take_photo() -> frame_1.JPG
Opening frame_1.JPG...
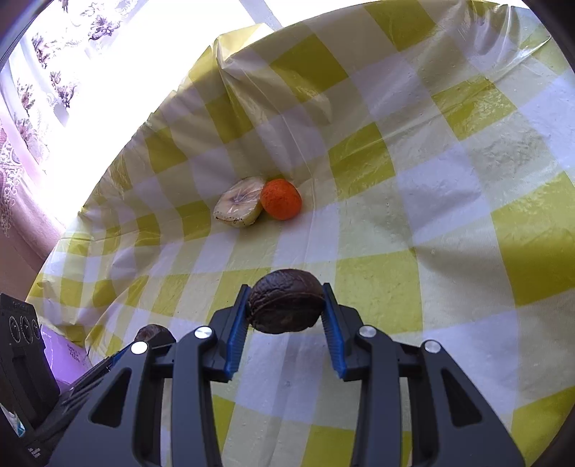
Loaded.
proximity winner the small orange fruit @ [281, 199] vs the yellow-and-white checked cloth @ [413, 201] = the yellow-and-white checked cloth
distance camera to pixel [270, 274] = 10 cm
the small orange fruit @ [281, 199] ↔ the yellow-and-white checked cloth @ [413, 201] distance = 11 cm
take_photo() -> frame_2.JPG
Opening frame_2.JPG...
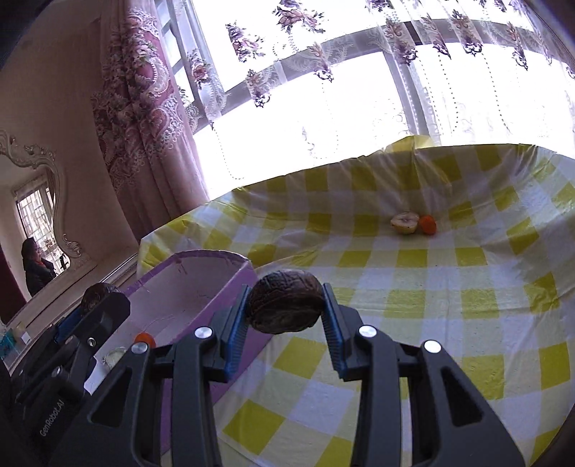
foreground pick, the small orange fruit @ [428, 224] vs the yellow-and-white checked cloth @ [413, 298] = the yellow-and-white checked cloth
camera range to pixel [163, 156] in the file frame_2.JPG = 52 cm
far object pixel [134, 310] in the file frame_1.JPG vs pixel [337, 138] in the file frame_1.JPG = pixel [134, 310] in the file frame_1.JPG
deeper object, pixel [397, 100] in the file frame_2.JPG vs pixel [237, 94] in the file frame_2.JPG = pixel [237, 94] in the file frame_2.JPG
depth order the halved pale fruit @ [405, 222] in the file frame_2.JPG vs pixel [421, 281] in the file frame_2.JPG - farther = the halved pale fruit @ [405, 222] in the file frame_2.JPG
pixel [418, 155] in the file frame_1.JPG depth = 13 cm
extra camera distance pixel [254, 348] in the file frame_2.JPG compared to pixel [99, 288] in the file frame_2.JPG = 17 cm
